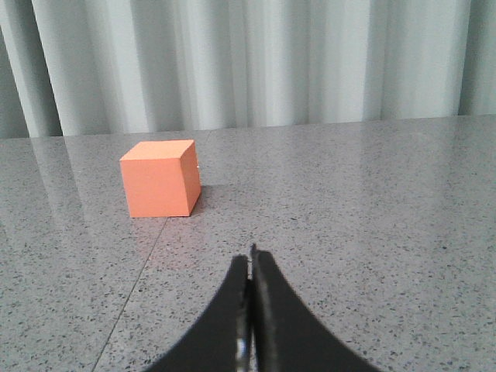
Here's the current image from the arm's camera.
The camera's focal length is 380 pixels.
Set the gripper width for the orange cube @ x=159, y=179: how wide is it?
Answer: 8.1 cm
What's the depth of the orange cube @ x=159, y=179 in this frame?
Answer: 36.9 cm
